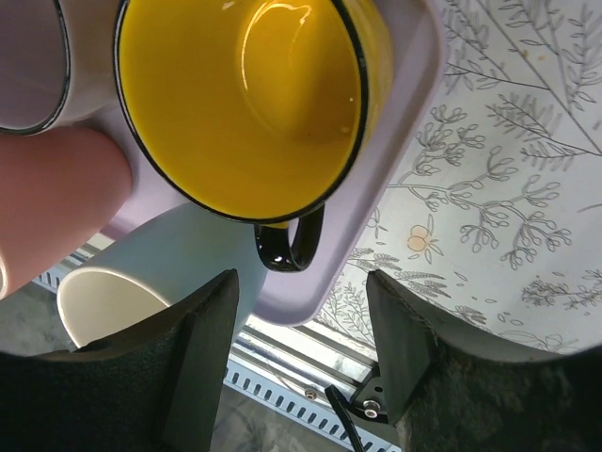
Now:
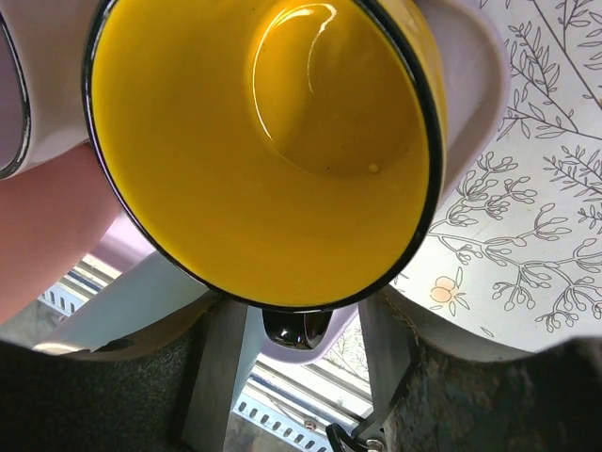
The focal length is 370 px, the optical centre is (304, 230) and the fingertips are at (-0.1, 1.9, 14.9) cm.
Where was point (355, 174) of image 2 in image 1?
[331, 138]
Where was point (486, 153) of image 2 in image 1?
[439, 107]
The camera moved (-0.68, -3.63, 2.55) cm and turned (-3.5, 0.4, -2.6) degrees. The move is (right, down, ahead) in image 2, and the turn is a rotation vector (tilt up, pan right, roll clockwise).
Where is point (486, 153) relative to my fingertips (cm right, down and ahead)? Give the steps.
Match in image 1: (439, 107)
Lens distortion: small
Without the rotation = (439, 107) rotated by (3.5, -0.4, 2.6) degrees = (445, 88)
Disparity in y = 88 - 153 = -65 px
Pixels from centre = 88 - 230 = -142 px
Depth = (focal length × move down - pixels from centre × move ahead) / disparity = (370 × (-3.63) - (-142) × 2.55) / (-65) = (-1343.1 - (-362.1)) / (-65) = -981 / (-65) = 15.1 cm
Right of the camera = (x - centre x) × depth / focal length = (486 - 304) × 15.1 / 370 = 7.4 cm
Down from the camera = (y - centre y) × depth / focal length = (153 - 230) × 15.1 / 370 = -3.1 cm
Offset = (right, down, depth) - fingertips = (7.4, -3.1, 15.1) - (-0.1, 1.9, 14.9) = (7.5, -5.0, 0.2) cm
Between the fingers? no
